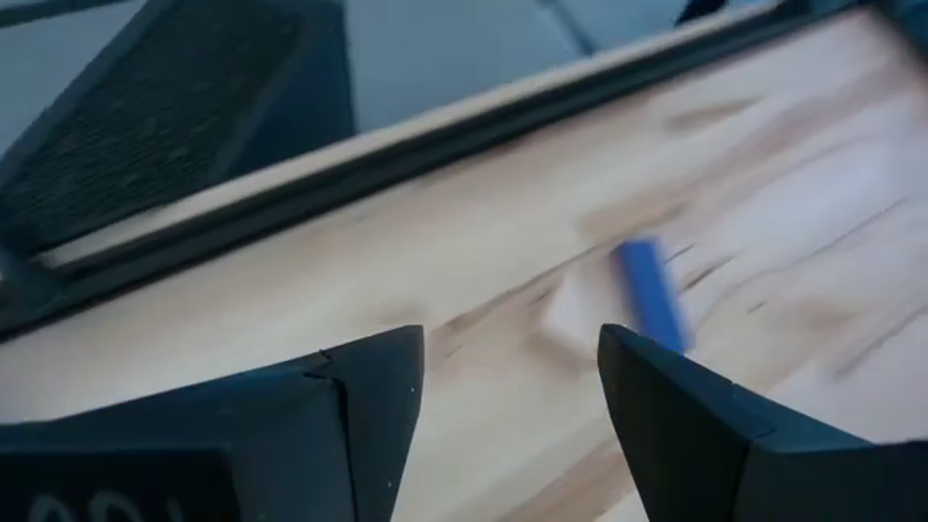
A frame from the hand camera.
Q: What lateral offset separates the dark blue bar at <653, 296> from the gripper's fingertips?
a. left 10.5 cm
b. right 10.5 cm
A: b.
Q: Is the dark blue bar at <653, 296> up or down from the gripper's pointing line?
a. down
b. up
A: a.
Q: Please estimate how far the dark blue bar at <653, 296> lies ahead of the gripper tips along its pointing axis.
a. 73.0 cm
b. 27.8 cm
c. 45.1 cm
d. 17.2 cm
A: d.
